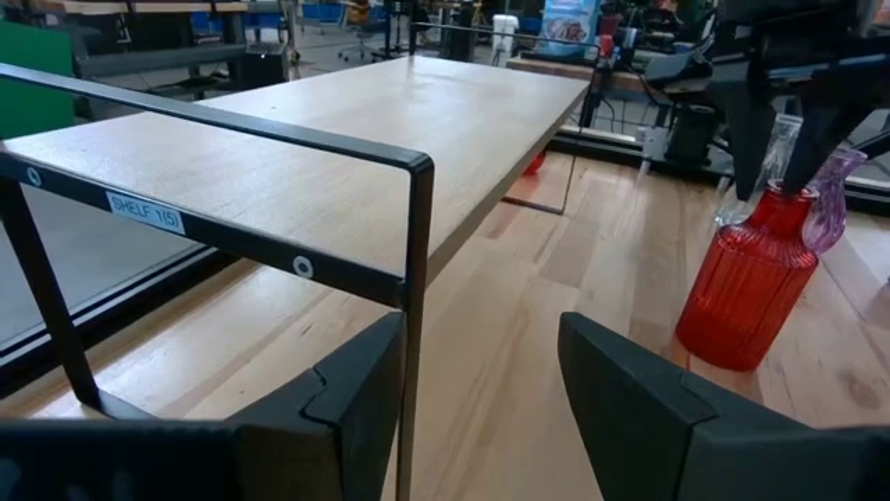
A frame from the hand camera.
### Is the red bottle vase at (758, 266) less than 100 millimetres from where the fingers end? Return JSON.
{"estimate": false}

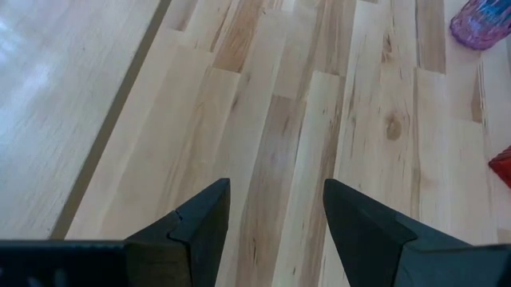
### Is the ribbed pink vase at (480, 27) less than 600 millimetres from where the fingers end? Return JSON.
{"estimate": true}

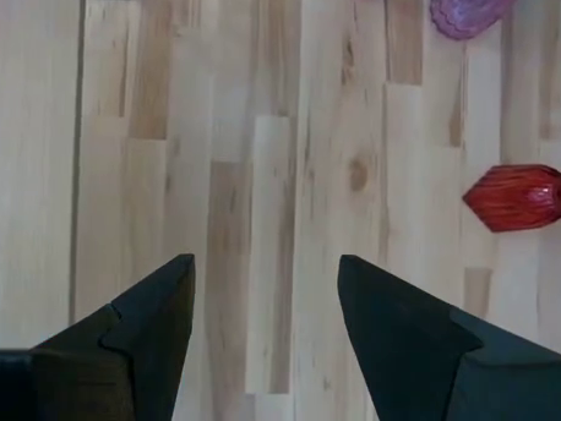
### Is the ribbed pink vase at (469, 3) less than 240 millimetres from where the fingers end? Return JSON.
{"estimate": false}

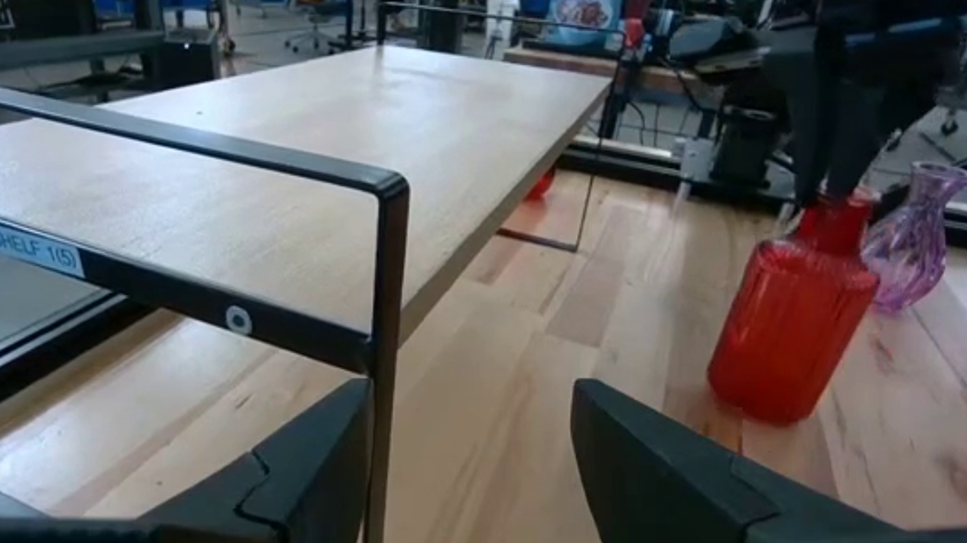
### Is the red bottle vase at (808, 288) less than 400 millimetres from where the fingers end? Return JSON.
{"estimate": true}

